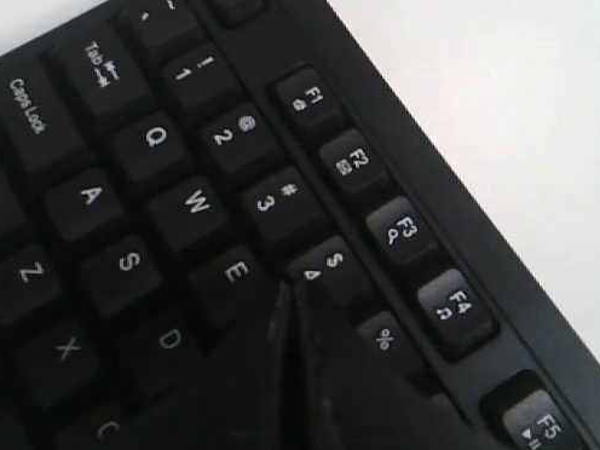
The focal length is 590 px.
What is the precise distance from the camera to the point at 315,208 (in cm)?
13.4

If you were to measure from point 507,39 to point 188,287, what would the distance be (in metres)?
0.117

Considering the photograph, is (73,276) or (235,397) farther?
(73,276)

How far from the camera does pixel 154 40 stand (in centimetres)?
14.3

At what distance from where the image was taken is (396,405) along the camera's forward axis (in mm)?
73

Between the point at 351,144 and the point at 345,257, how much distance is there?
0.027m

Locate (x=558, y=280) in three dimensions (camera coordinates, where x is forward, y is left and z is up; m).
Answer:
(0.155, -0.065, -0.014)

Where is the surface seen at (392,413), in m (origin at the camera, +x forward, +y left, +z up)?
(0.071, -0.011, -0.022)

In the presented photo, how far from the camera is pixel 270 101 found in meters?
0.143

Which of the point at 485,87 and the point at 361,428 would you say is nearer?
the point at 361,428

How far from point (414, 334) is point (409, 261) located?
1.5 cm

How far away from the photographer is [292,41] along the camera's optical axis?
0.148 meters

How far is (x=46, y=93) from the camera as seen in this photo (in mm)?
139

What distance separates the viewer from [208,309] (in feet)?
0.420

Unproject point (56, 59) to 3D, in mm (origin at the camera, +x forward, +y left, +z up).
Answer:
(143, 60, 40)

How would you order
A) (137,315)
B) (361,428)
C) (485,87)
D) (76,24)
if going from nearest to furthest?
(361,428) < (137,315) < (76,24) < (485,87)

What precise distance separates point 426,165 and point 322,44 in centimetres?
4.0

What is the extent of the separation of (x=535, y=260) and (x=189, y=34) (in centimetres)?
10.4

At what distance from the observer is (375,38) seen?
0.557 ft

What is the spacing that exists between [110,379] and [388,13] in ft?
0.407

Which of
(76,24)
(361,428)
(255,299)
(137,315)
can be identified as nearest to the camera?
(361,428)

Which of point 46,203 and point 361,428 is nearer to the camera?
point 361,428

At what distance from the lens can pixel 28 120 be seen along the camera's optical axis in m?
0.138
